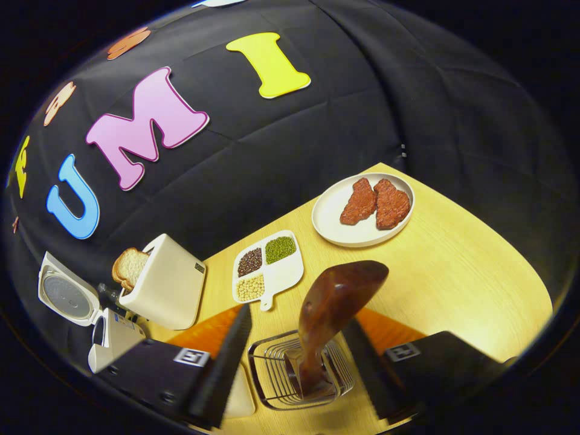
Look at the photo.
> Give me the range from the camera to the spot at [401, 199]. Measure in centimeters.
30.2
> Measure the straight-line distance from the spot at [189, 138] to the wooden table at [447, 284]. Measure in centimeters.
64.1
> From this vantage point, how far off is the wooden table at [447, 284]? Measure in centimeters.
17.6
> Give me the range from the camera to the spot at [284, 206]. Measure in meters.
0.628
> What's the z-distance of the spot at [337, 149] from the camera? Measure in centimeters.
58.4
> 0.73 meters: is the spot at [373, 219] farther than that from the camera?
no
